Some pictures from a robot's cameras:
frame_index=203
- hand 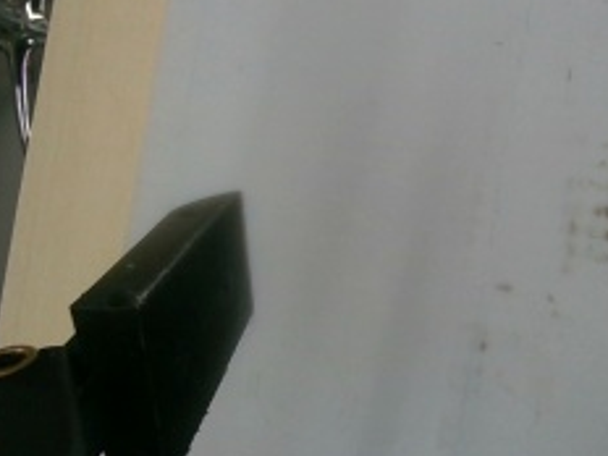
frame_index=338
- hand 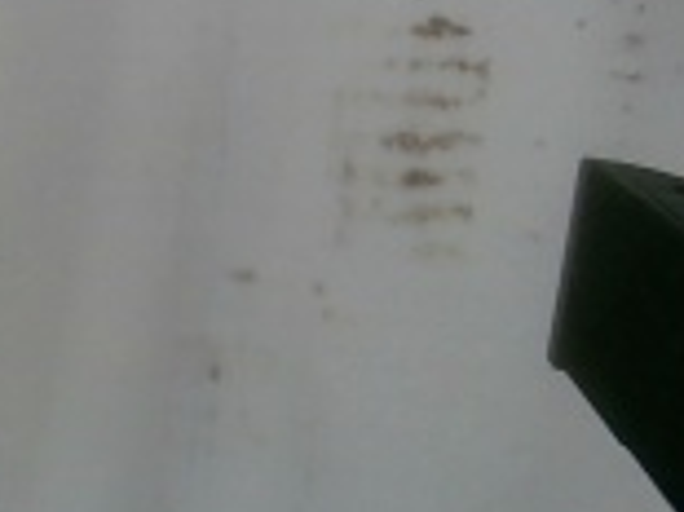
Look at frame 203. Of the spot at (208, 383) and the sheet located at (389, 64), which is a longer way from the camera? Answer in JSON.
{"result": "sheet located at (389, 64)"}
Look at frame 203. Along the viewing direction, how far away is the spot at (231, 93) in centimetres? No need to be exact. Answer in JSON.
{"result_cm": 32}
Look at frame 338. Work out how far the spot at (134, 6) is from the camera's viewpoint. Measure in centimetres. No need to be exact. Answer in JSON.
{"result_cm": 29}
